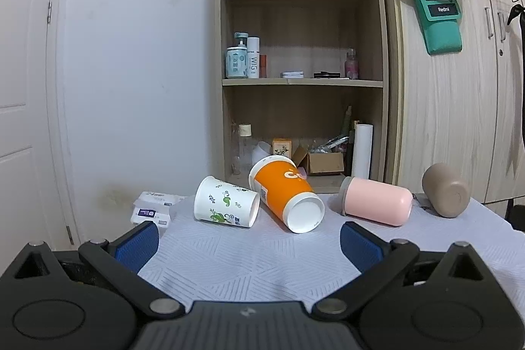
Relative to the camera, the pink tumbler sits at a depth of 40.2 cm.
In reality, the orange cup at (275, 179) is 6.7 cm wide.
